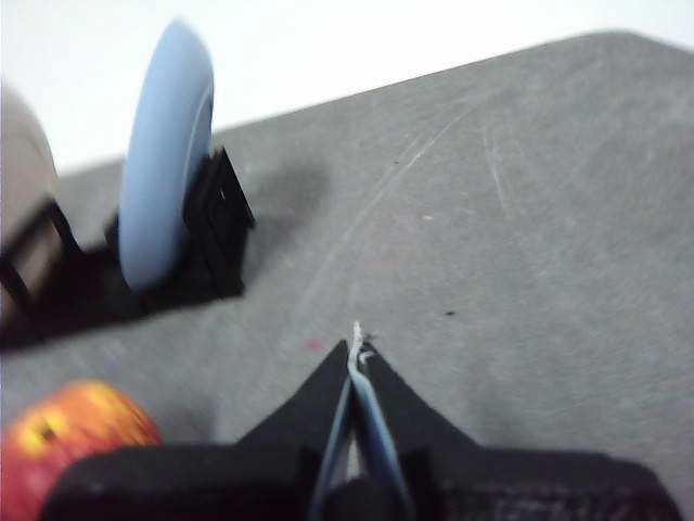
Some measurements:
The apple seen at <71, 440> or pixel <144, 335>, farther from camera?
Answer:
Pixel <144, 335> lies farther out.
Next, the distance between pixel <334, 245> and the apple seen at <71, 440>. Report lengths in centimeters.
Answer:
That's roughly 23.8 cm.
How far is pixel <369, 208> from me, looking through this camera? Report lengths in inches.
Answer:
Somewhere near 17.5 in.
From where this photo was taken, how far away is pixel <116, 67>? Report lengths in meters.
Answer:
0.699 m from the camera.
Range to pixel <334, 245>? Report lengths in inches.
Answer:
Its depth is about 16.0 in.
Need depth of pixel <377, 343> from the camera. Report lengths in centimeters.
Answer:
It's about 30.3 cm away.
